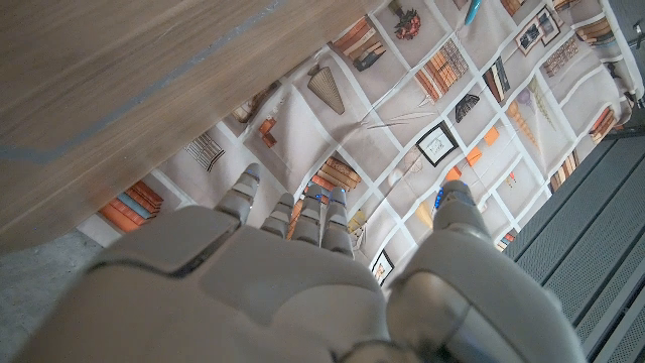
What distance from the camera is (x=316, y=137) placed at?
62.2 centimetres

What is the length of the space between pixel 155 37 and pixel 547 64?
1137 millimetres

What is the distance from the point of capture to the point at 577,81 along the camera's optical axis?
32.40 inches

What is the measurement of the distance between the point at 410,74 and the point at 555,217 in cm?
164.1

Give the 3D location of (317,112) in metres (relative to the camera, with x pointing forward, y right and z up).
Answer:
(0.616, -0.024, 0.196)

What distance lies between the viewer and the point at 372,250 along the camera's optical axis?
2.087ft

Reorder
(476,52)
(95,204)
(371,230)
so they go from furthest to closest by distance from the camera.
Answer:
(476,52) > (371,230) > (95,204)

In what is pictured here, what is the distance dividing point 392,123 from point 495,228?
50.0cm

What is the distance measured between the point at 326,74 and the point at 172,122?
38.3 centimetres

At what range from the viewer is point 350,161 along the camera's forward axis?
0.628 metres

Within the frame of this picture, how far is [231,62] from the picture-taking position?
365mm

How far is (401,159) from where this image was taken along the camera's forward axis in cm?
66.8

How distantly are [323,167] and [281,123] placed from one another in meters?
0.155

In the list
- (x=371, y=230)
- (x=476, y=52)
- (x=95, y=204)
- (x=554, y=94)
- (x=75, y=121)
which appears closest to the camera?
(x=75, y=121)

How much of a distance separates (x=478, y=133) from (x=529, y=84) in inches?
10.49

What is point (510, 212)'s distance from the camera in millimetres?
781

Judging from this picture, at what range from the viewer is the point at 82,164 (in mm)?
318

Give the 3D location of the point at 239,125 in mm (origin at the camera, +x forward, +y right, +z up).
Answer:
(567, -221, 149)

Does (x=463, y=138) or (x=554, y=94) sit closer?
(x=463, y=138)

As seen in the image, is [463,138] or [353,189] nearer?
[353,189]

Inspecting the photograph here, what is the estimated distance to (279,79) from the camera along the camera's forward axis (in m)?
0.577

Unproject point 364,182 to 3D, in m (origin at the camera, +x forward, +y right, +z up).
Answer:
(0.629, 0.106, 0.019)
